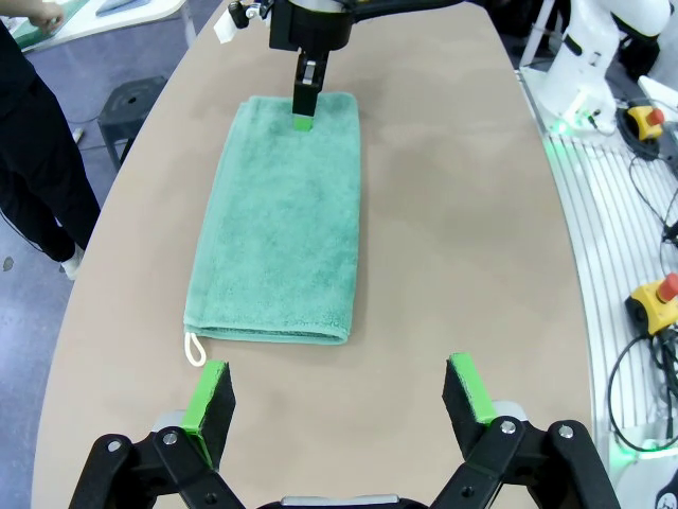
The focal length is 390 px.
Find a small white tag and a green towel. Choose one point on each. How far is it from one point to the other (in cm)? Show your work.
Small white tag: pixel (225, 27), depth ≈ 36.8 cm
Green towel: pixel (277, 262), depth ≈ 40.2 cm
Difference in the image plane ≈ 27.4 cm
Depth difference = 40.2 − 36.8 = 3.4 cm
Total distance = √(difference in the image plane² + depth difference²) = √(27.4² + 3.4²) = 27.6 cm
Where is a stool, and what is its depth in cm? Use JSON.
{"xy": [128, 105], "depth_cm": 123.5}
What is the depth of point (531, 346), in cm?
35.9
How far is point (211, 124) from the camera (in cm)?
50.3
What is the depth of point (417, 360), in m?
0.355
